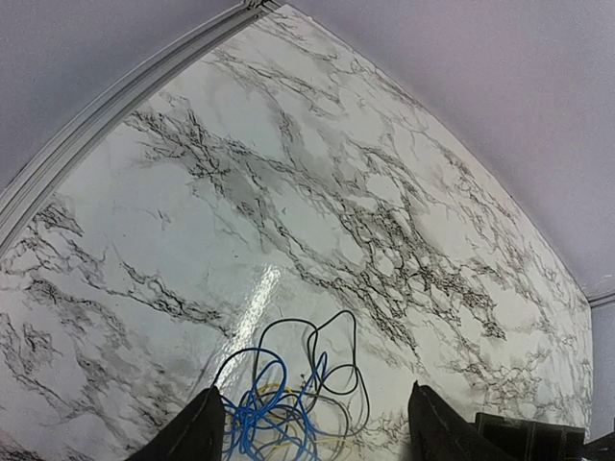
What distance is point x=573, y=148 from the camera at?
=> approx. 47.0 centimeters
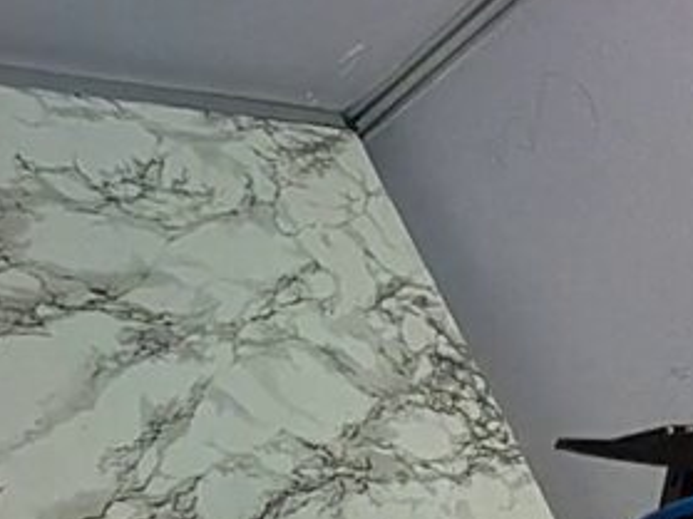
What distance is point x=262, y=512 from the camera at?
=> approx. 58.7 centimeters
